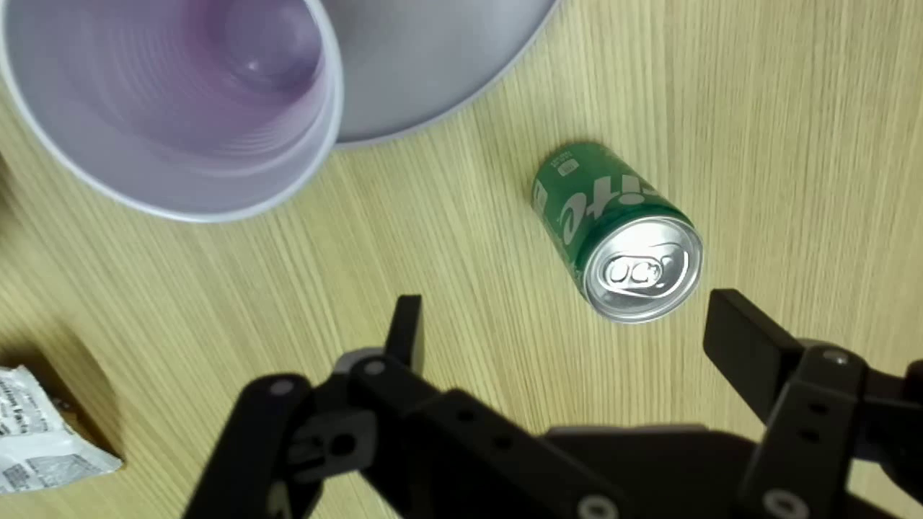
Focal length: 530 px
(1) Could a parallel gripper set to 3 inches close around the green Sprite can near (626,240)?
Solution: yes
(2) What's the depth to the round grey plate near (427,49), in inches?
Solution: approximately 10.5 inches
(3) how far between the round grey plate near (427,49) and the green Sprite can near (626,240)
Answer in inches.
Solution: approximately 5.5 inches
